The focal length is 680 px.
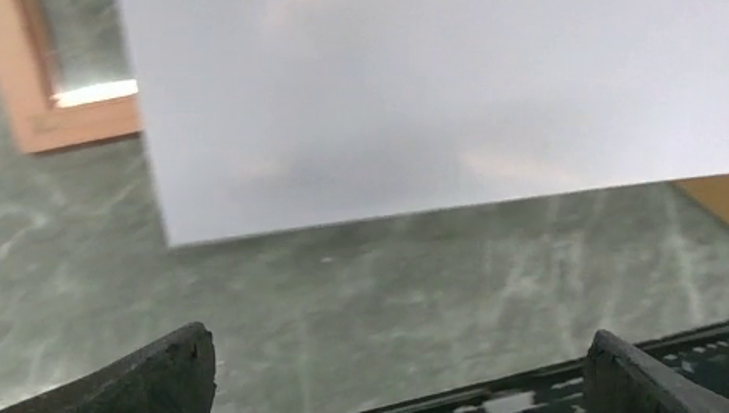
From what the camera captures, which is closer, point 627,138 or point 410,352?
point 627,138

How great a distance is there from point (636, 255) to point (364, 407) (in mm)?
180

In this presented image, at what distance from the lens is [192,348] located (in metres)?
0.135

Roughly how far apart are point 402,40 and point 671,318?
0.880 feet

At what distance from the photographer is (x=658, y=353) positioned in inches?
15.60

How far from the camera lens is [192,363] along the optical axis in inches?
5.32

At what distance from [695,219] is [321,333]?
0.233 metres

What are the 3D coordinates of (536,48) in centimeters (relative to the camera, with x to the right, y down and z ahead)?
(6.0, -5.5, 23.8)

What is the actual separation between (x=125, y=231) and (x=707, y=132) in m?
0.246

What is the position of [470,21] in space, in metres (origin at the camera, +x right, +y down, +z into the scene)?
(0.036, -0.062, 0.233)

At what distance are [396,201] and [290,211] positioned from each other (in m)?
0.037

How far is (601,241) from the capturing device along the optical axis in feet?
1.240

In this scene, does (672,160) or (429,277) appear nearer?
(672,160)

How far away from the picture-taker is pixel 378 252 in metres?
0.342

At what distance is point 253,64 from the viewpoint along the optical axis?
0.746 feet

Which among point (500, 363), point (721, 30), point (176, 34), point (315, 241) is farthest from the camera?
point (500, 363)

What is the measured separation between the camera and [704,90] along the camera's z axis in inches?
9.84

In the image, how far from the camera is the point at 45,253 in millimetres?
302

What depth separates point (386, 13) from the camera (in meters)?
0.229

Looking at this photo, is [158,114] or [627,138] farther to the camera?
[627,138]

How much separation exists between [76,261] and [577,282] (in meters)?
0.255

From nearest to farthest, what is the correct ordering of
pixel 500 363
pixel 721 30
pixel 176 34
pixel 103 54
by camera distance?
pixel 176 34, pixel 721 30, pixel 103 54, pixel 500 363

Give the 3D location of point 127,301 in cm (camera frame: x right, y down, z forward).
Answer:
(-10.5, 4.3, 31.2)
